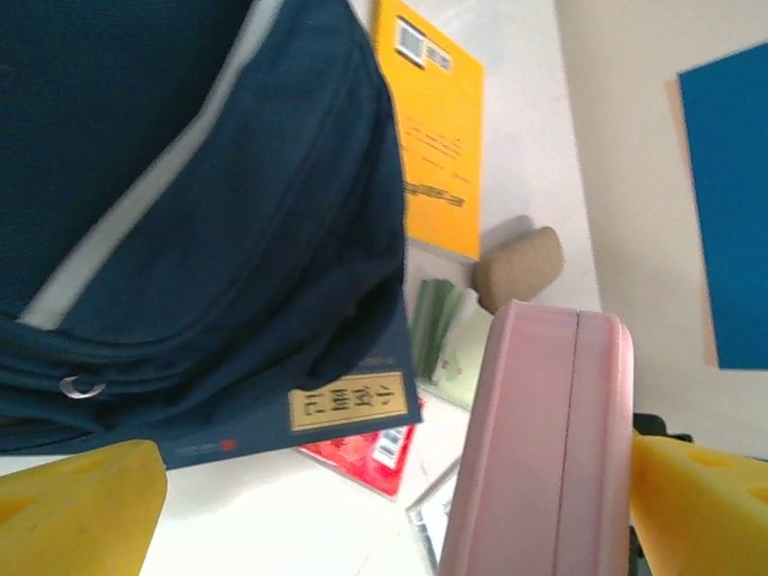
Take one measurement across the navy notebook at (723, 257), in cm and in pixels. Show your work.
True span: about 41.3 cm
Endpoints: (723, 59), (723, 367)
Apparent span = 367 - 59 = 308 px
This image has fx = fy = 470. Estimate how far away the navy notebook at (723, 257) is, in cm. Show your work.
Depth = focal length * true span / apparent span = 470 * 41.3 / 308 = 63.0 cm
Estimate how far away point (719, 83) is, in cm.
61.5
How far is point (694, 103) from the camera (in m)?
0.636
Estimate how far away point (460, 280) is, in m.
0.449
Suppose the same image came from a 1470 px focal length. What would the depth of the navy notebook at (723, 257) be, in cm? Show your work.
Depth = focal length * true span / apparent span = 1470 * 41.3 / 308 = 197.1 cm
